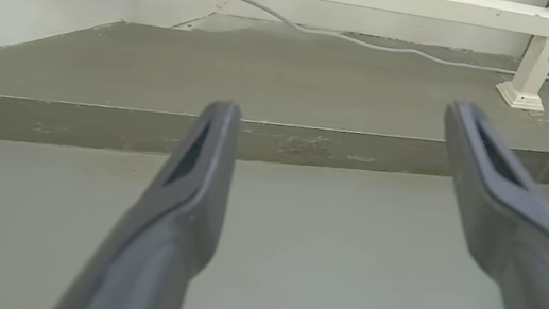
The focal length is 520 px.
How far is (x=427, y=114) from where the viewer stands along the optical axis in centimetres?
84.5

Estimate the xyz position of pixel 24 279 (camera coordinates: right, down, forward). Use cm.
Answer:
(-26.7, 13.3, 59.7)

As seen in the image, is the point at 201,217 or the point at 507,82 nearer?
the point at 201,217

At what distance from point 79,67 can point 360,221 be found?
0.468 m

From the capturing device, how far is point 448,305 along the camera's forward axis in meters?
0.656

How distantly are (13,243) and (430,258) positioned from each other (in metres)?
0.515

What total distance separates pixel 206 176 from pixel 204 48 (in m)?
0.821

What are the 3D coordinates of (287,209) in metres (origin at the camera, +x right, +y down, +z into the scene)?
(0.019, 0.075, 0.733)

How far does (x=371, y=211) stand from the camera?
756mm

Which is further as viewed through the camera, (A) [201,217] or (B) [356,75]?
(B) [356,75]

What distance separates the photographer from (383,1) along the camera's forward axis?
0.771 metres

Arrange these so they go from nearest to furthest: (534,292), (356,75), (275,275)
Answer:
(534,292) → (275,275) → (356,75)

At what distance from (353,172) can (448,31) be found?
42.9 cm

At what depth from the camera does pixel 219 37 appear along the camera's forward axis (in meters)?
0.921

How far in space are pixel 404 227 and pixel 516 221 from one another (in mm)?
693

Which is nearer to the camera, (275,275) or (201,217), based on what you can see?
(201,217)

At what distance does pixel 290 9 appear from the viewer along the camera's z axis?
97.9 cm

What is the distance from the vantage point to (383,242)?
0.716 metres

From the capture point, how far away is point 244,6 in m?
0.976

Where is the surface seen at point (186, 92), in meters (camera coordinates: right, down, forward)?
(-0.129, -0.092, 0.777)

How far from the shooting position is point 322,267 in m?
0.672

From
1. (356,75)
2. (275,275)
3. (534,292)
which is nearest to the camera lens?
(534,292)

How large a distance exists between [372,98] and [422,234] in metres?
0.242
